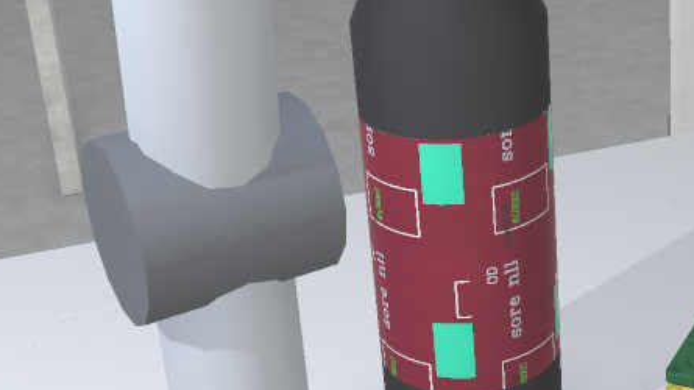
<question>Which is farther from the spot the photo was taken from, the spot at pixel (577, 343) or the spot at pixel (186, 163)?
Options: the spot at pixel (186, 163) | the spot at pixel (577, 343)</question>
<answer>the spot at pixel (577, 343)</answer>
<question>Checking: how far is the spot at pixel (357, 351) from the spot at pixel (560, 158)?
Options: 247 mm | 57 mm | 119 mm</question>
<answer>247 mm</answer>
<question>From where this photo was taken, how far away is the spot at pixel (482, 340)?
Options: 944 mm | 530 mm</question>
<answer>530 mm</answer>
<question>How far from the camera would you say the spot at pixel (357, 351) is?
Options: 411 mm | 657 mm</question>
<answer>657 mm</answer>
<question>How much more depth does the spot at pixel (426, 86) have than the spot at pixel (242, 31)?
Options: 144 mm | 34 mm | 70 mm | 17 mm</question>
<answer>144 mm</answer>
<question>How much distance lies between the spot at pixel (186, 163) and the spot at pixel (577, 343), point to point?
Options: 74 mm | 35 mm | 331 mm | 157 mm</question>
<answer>331 mm</answer>
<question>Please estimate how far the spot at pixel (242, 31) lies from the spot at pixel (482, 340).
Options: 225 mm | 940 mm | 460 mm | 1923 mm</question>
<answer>225 mm</answer>
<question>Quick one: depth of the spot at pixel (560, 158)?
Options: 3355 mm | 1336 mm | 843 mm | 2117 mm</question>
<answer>843 mm</answer>
